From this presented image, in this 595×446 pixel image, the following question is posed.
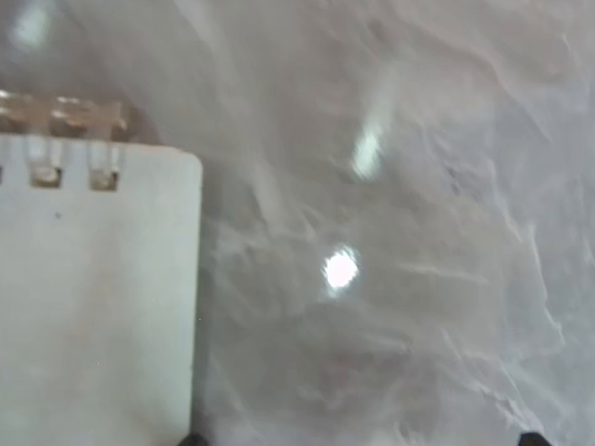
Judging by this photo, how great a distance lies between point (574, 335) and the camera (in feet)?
0.405

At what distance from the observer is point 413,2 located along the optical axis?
109mm

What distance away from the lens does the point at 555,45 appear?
0.386ft

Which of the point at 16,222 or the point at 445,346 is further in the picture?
the point at 445,346

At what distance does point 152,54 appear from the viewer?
100 millimetres

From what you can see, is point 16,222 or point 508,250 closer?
point 16,222

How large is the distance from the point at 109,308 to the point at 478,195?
0.309 feet

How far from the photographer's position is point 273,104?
10.5cm

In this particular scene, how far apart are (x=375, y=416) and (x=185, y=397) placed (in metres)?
0.048

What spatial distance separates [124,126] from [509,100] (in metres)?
0.100

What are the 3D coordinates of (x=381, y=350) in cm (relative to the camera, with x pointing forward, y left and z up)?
(11.2, -2.3, -3.1)

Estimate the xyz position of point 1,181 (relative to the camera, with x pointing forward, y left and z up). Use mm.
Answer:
(94, 56, 8)

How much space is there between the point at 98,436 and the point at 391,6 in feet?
0.379

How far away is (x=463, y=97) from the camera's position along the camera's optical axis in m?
0.113

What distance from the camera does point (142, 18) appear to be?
9.9cm

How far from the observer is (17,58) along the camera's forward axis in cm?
9.6

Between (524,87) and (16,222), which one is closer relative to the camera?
(16,222)

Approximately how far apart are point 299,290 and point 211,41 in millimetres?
58

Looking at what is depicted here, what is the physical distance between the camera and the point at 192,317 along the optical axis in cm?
10.1

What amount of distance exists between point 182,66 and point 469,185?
3.07 inches

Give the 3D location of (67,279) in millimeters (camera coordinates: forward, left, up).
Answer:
(96, 45, -11)
